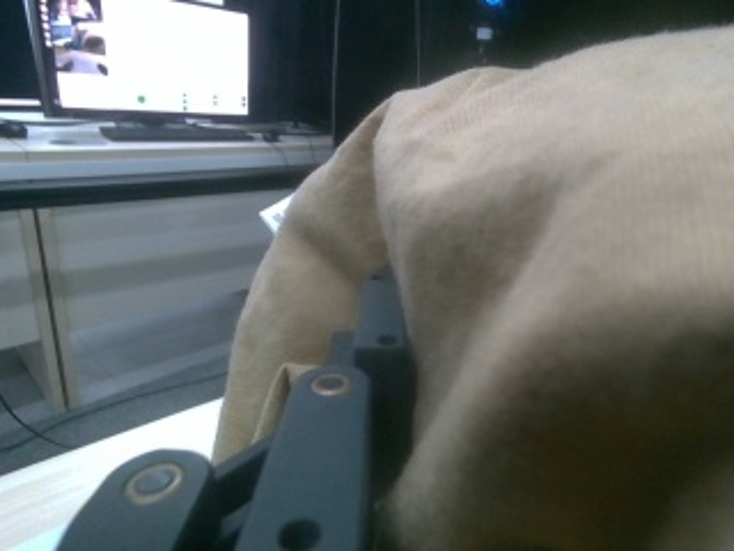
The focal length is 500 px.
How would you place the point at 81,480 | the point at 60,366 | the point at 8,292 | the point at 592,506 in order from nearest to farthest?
the point at 592,506
the point at 81,480
the point at 8,292
the point at 60,366

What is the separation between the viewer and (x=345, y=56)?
5.470ft

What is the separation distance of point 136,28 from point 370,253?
5.538 ft

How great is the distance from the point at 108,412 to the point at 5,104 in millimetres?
873

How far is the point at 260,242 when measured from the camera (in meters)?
1.677

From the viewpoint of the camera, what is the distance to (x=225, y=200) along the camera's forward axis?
1.551 metres

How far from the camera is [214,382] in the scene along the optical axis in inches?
62.08

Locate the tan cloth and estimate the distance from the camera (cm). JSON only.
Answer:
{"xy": [641, 299], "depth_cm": 5.2}

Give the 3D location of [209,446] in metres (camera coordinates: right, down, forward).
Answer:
(-0.139, 0.153, 0.449)

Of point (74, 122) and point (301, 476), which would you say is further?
point (74, 122)

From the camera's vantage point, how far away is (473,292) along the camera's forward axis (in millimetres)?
74

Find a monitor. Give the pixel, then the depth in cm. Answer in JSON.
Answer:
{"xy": [147, 58], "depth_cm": 153.2}

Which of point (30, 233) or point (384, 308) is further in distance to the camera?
point (30, 233)

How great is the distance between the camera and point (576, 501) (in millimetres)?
58

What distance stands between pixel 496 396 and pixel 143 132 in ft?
5.370

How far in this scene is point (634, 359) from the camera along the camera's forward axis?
0.052m

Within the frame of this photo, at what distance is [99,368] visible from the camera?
5.025ft

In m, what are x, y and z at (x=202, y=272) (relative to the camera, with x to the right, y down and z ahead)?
(-0.507, -0.011, 1.570)
